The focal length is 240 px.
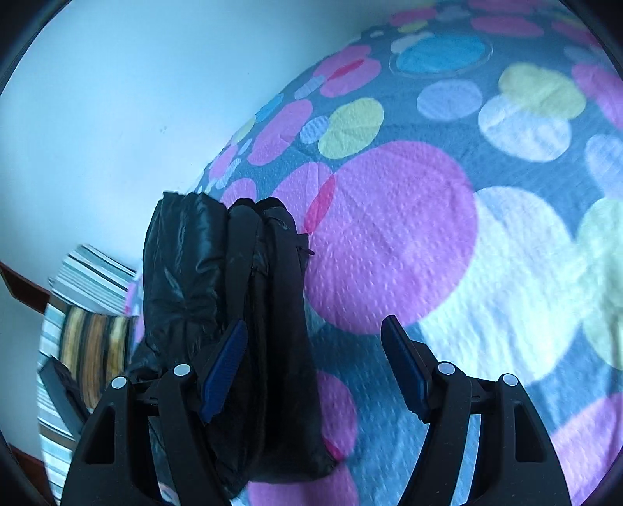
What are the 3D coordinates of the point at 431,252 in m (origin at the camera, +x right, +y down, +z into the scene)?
(0.079, -0.006, 0.148)

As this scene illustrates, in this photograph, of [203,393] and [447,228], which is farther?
[447,228]

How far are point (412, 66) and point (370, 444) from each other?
412 mm

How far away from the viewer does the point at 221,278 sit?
5.82 inches

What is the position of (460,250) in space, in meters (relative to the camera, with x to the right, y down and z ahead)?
(0.094, -0.007, 0.134)

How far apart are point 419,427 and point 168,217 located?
237 mm

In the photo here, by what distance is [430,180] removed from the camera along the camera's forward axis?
165 mm

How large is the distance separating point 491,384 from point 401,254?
11.1 cm

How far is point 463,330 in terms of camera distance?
116mm

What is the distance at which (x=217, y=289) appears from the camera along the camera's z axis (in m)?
0.143

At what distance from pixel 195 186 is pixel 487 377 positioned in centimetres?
76.7

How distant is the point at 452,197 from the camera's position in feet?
0.486

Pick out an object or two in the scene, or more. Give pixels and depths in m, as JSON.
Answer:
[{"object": "bed", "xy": [448, 232], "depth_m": 0.143}, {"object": "folded black jacket", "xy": [233, 311], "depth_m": 0.139}]

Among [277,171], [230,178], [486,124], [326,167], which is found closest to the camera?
[486,124]

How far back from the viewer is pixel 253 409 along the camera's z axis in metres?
0.115

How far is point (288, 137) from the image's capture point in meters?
0.345

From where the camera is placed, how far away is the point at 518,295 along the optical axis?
0.099 m

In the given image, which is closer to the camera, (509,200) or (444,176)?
(509,200)
